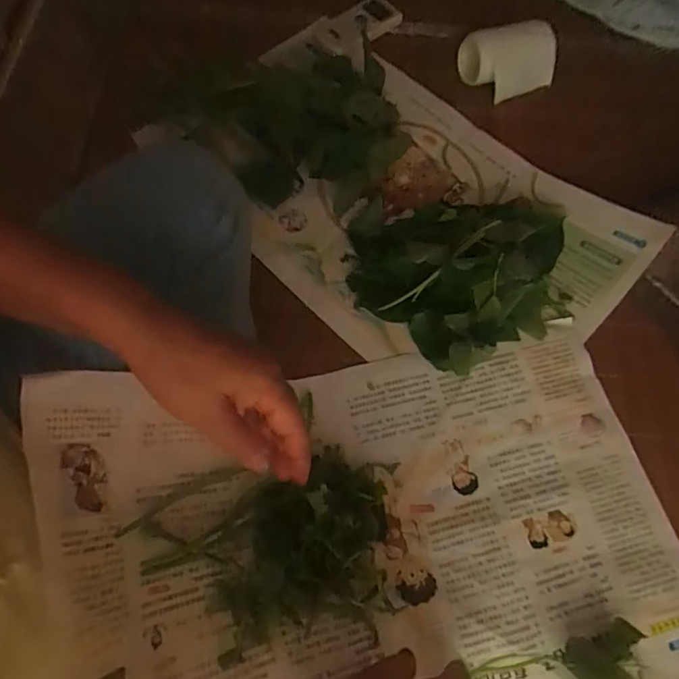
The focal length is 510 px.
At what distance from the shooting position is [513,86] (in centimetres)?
76.4

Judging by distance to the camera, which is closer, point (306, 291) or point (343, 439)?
point (343, 439)

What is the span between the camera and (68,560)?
1.027ft

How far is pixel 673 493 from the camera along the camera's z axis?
491 mm

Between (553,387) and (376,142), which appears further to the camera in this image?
(376,142)

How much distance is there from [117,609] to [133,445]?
4.23 inches

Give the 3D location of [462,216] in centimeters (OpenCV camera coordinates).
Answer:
(14.1, -14.1, 58.1)

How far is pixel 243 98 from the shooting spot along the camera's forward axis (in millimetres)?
679

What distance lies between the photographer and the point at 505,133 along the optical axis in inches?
32.69

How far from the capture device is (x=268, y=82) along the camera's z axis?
25.65 inches

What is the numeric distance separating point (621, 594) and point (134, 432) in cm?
44.1

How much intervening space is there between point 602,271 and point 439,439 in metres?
0.292

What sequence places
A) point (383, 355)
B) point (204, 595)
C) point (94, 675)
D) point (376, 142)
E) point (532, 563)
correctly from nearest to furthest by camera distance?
point (94, 675)
point (204, 595)
point (532, 563)
point (383, 355)
point (376, 142)

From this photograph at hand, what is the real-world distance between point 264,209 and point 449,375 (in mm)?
296

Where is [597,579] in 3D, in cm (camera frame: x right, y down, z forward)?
(23.4, 21.7, 46.1)

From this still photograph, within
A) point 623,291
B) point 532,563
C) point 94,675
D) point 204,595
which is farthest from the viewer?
point 623,291

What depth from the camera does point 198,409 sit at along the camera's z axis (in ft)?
1.027

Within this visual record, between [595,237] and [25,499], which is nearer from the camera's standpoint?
[25,499]

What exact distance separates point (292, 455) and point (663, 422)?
401 millimetres

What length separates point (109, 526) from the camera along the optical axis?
0.348 m

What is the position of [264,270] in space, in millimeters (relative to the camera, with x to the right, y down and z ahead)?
(-83, -76, 568)

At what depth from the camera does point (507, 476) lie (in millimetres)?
490

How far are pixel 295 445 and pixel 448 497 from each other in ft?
0.686
